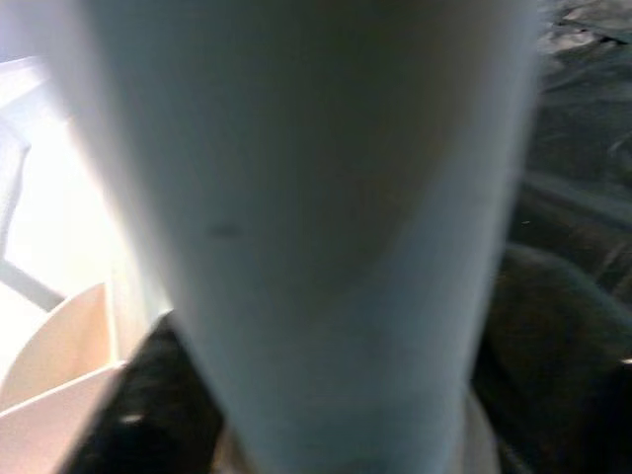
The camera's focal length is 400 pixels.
Input: How far is it from the spot at pixel <557, 275> over to the spot at pixel <215, 263>?
A) 1.0 in
B) 2.2 in
Output: B) 2.2 in
Input: How far apart are the spot at pixel <203, 47> and the spot at pixel <124, 71> in real space, point to point?
A) 0.5 in
B) 1.0 in
C) 1.9 in
D) 3.6 in
Output: B) 1.0 in
Input: If I'm looking through this camera, how far away is the spot at pixel <203, 47>?
A) 2.2 in
B) 3.5 in
C) 5.7 in
D) 1.4 in
Output: A) 2.2 in
Input: Give the depth of the spot at pixel <267, 128> relative to the camera.
A) 5.4 in
B) 10.8 in
C) 2.6 in
Output: C) 2.6 in
Input: What's the range from the camera to the spot at pixel <273, 99>?
A) 4.8 in
B) 8.9 in
C) 2.6 in
Output: C) 2.6 in
Input: What distance separates the spot at pixel <534, 268> from the camera?
A) 1.6 in
B) 1.0 in
C) 2.5 in
Output: C) 2.5 in
Input: Between the spot at pixel <534, 268> and the spot at pixel <267, 128>, how far is it?
A) 1.0 in
B) 3.6 in
C) 1.9 in
D) 6.8 in
Output: C) 1.9 in
